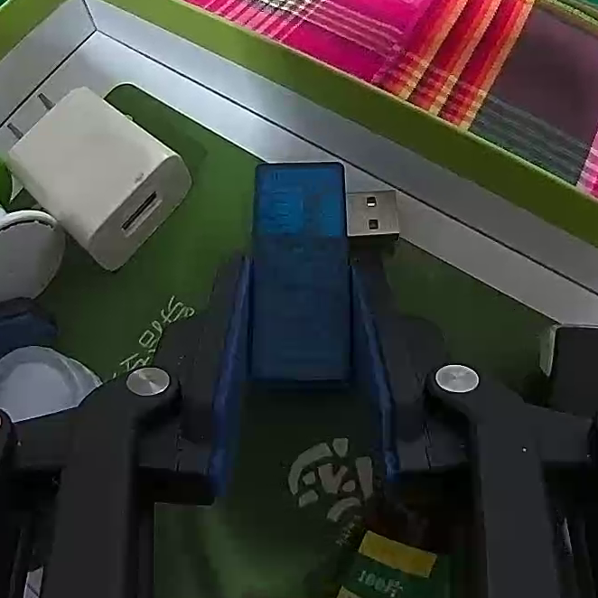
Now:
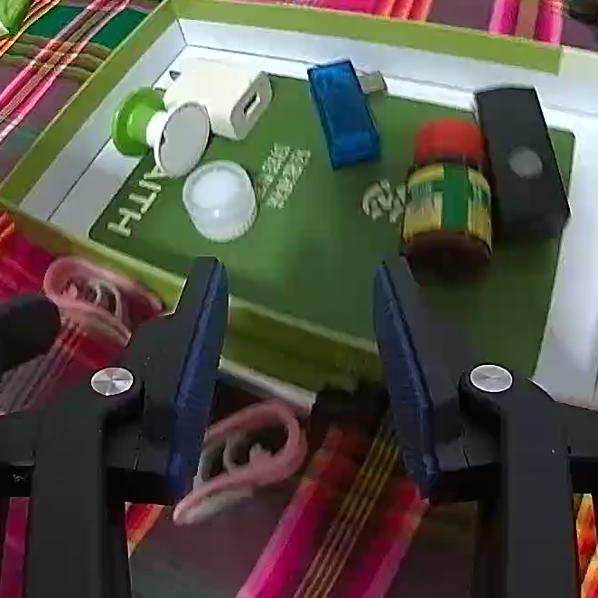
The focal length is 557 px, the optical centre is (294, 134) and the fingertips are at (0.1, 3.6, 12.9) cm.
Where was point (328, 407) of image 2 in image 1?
out of view
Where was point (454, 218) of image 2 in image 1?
out of view
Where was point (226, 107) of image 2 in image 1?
[94, 215]
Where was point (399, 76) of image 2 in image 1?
[432, 206]
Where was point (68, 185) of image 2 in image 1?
out of view
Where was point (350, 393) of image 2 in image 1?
out of view
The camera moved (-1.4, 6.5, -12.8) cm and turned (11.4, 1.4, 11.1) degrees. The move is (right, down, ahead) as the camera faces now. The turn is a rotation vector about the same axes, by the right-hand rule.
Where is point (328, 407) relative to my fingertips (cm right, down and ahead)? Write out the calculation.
In image 1: out of view, so can't triangulate
Estimated depth ≈ 15.1 cm
Right of the camera ≈ 1.0 cm
Down from the camera ≈ 8.1 cm
Offset = (right, down, depth) − fingertips = (1.0, 8.1, 15.1) − (0.1, 3.6, 12.9) = (0.9, 4.5, 2.2) cm
Between the fingers? no
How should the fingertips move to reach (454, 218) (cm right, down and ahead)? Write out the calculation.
In image 1: out of view, so can't triangulate
Estimated depth ≈ 17.1 cm
Right of the camera ≈ 5.1 cm
Down from the camera ≈ 2.7 cm
Offset = (right, down, depth) − fingertips = (5.1, 2.7, 17.1) − (0.1, 3.6, 12.9) = (5.0, -0.9, 4.2) cm
Between the fingers? no
